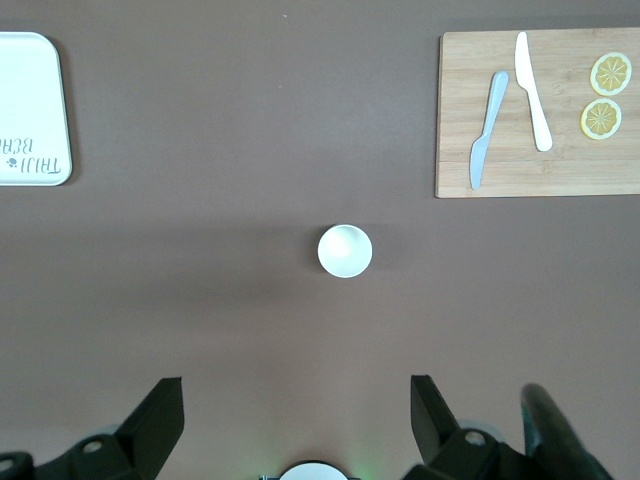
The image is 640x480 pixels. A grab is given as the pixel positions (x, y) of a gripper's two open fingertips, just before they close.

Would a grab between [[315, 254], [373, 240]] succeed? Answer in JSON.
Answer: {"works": true}

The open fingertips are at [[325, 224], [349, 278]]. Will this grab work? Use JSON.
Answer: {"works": true}

